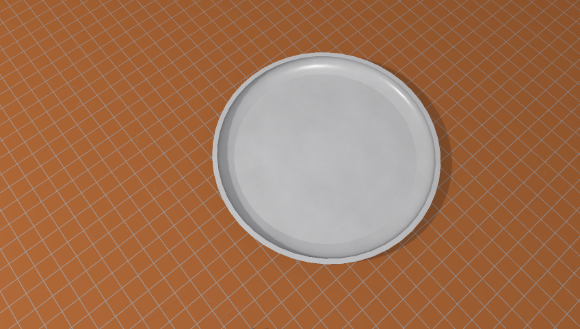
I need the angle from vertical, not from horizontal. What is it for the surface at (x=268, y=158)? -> About 90°.
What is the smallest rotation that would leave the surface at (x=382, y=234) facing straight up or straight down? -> About 23°.
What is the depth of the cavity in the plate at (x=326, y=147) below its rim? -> About 1.1 centimetres.
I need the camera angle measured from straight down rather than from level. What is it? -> About 21°.
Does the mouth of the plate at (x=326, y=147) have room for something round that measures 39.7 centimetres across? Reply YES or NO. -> NO.
